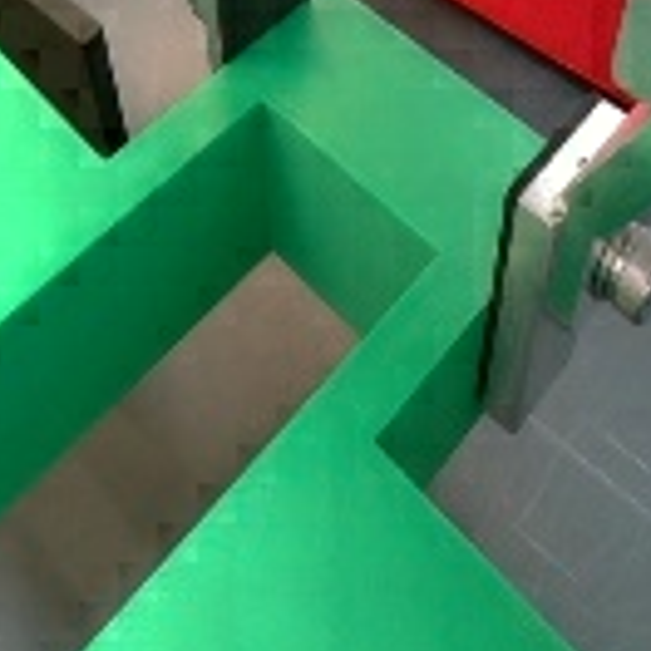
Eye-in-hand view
Depth of the point at (x=32, y=569) from the viewer?

18.2 cm

Compute the depth of the point at (x=510, y=313) in camera coordinates.

11.9 cm

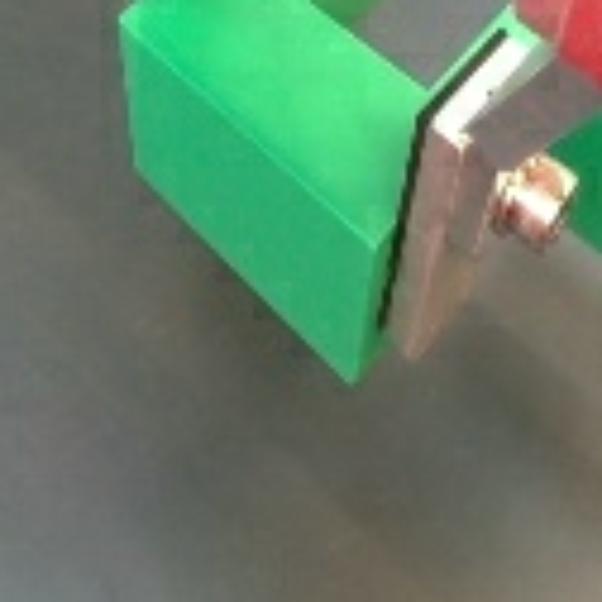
Depth of the point at (x=50, y=351) from the viewer?

19.5 cm

Compute the depth of the point at (x=590, y=413) in camera coordinates.

19.9 cm

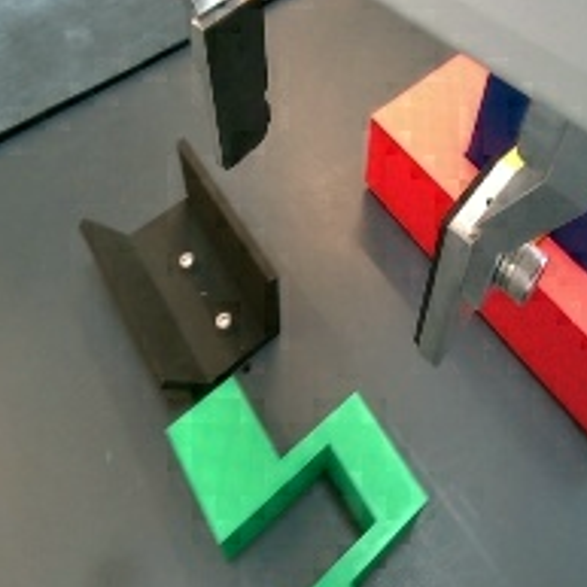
Depth of the point at (x=363, y=506) from the viewer?

25.4 cm

Compute the depth of the point at (x=329, y=281) in camera coordinates.

35.2 cm

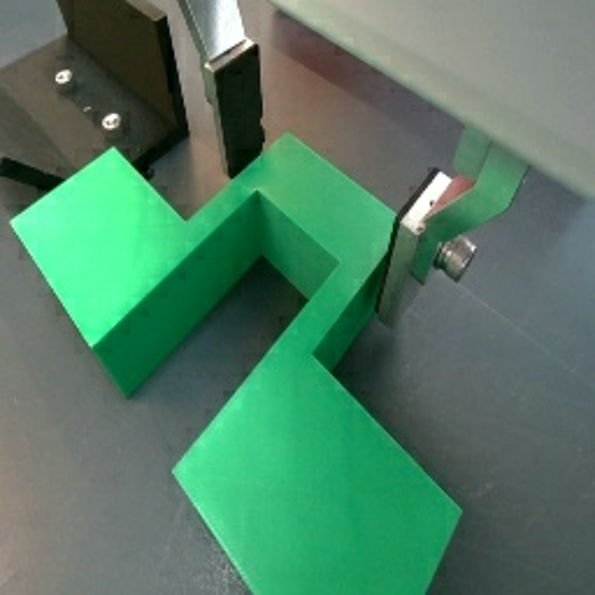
Depth of the point at (x=428, y=426) from the viewer?

13.0 cm

Compute the depth of the point at (x=312, y=314) in camera coordinates.

11.5 cm

